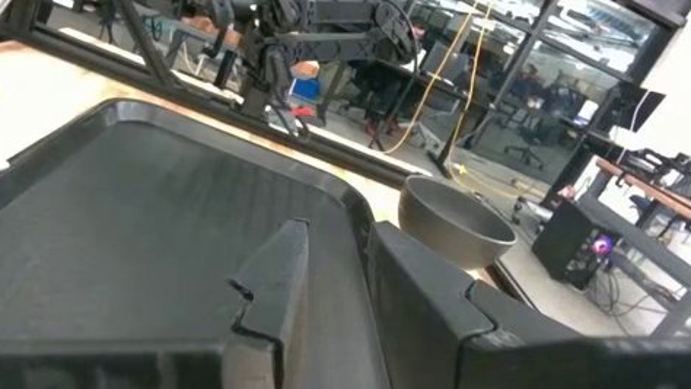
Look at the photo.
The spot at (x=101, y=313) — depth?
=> About 0.30 m from the camera.
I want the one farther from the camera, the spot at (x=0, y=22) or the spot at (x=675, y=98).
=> Farther: the spot at (x=675, y=98)
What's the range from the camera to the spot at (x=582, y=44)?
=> The spot at (x=582, y=44) sits about 4.36 m away.
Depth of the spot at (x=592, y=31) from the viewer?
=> Estimated at 4.32 m.
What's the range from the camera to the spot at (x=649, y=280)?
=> I'd estimate 3.43 m.
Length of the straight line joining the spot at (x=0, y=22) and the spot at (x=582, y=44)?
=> They're about 4.68 m apart.
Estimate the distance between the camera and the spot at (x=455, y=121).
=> 4.63 m, roughly.
